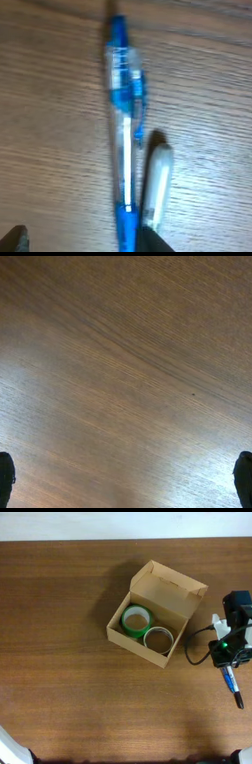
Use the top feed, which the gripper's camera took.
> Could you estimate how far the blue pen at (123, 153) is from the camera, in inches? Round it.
6
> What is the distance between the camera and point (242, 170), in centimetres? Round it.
16
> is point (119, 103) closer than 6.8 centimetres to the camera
No.
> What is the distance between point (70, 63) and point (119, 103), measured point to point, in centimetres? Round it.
3
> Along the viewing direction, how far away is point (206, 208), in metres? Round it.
0.17
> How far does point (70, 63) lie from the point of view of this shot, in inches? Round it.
5
